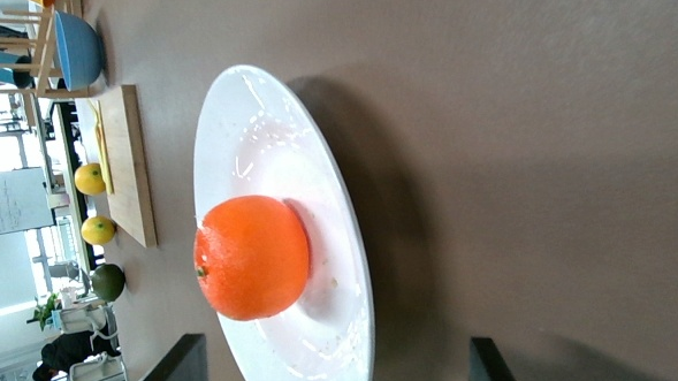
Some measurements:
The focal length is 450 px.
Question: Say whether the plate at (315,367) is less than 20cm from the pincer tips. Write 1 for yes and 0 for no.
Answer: 1

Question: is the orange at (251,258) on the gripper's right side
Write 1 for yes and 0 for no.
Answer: 0

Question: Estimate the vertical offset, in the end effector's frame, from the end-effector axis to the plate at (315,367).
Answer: 5.6cm down

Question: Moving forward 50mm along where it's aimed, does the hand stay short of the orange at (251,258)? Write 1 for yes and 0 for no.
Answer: 1

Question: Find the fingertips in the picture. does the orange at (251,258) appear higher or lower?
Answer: higher

